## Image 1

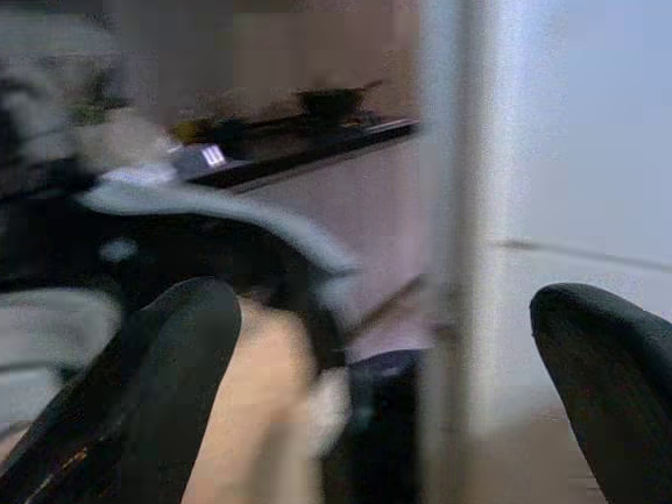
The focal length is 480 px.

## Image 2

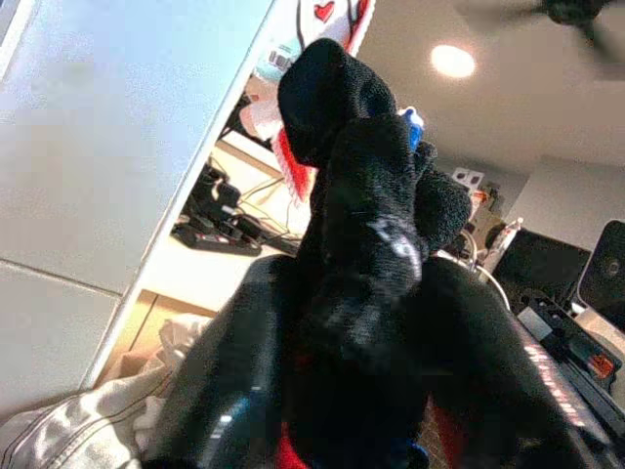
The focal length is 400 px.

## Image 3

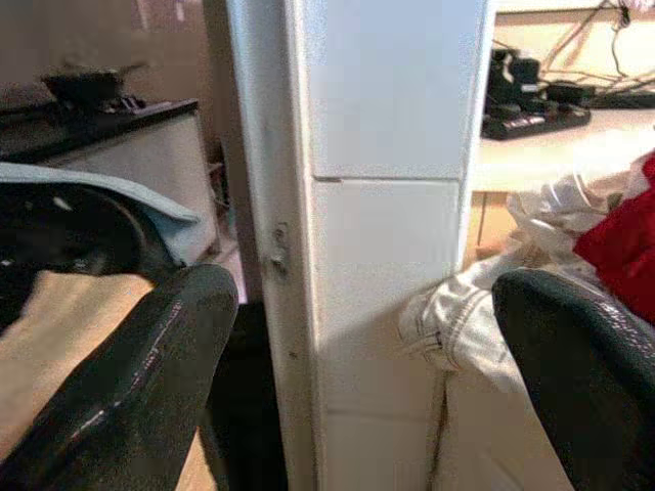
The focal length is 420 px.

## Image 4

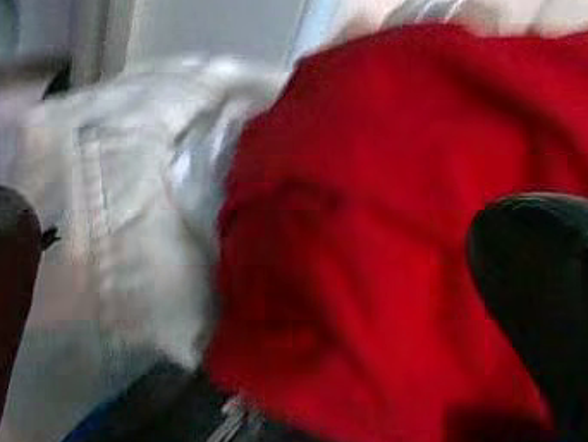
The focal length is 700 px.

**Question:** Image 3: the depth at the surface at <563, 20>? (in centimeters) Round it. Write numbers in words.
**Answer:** ninety-five centimetres

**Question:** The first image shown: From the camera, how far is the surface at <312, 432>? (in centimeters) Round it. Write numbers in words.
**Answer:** thirty centimetres

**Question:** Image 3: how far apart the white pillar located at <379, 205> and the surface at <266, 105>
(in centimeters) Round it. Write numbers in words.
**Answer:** eleven centimetres

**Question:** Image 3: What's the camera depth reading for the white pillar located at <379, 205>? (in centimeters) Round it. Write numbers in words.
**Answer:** thirty-two centimetres

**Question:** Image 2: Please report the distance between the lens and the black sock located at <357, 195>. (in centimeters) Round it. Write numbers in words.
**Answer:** eight centimetres

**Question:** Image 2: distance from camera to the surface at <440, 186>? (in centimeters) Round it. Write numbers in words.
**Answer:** ten centimetres

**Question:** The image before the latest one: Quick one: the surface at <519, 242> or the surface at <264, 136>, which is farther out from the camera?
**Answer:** the surface at <519, 242>

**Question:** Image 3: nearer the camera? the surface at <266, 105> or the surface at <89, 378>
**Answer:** the surface at <89, 378>

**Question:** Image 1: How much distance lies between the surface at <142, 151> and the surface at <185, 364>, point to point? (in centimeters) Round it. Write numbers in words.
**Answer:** ninety-six centimetres

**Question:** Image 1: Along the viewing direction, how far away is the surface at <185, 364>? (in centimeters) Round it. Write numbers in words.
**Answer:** eight centimetres

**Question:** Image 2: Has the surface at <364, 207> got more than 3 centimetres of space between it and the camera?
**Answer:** yes

